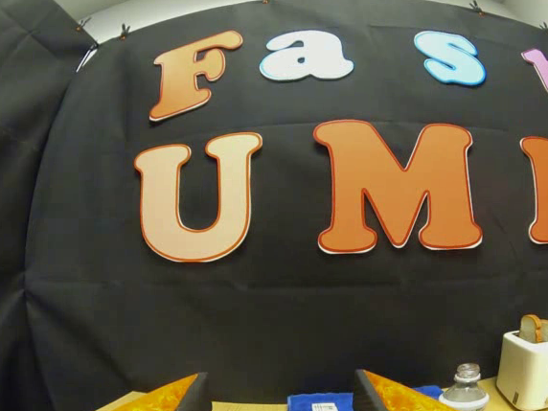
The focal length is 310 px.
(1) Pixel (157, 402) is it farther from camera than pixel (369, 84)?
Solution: no
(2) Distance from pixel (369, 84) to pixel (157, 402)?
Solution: 74.7 cm
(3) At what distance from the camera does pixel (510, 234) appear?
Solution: 51.8 cm
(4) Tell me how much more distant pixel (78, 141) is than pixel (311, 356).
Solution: 15.4 cm
